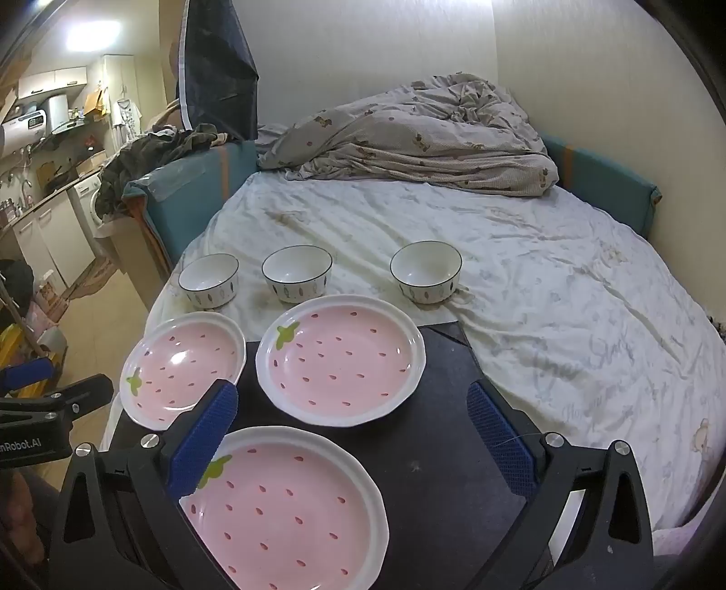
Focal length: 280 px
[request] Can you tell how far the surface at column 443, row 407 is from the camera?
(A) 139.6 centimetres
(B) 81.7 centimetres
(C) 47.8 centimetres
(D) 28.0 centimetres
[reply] D
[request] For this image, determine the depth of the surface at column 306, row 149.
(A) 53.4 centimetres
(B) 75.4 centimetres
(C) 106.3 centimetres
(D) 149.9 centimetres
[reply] C
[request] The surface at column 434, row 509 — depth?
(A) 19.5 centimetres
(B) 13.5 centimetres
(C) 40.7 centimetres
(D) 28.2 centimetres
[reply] A
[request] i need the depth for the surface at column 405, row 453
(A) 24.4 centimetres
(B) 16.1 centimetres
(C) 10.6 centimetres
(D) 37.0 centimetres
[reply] A
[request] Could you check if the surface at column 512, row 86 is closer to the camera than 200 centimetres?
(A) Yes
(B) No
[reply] A
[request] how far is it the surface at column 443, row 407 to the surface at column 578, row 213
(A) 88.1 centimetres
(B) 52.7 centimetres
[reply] A
